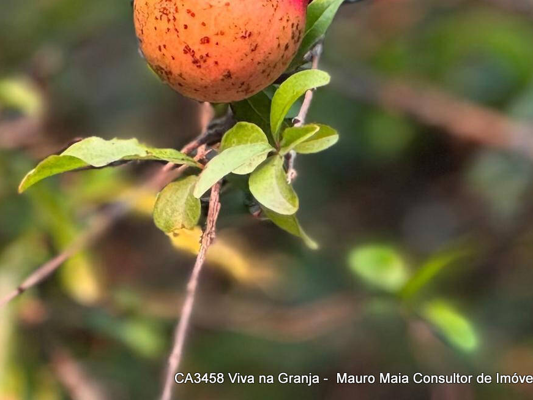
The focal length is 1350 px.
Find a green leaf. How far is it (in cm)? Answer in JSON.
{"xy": [100, 157], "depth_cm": 35.6}
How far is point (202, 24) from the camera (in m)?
0.346
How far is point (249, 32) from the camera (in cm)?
34.7
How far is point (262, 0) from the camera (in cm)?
35.0
